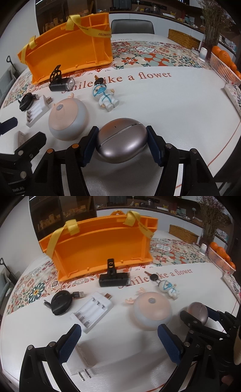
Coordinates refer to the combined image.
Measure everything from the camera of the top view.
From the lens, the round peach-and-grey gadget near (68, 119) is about 10.7 cm away.
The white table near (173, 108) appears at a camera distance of 14.8 cm.
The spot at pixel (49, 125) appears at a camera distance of 10.3 cm.
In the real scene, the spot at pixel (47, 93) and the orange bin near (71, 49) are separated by 12.9 cm, point to point.
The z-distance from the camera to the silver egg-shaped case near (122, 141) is 8.7 cm.
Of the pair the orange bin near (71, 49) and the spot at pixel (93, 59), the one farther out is the spot at pixel (93, 59).
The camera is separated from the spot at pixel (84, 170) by 9.2 cm.
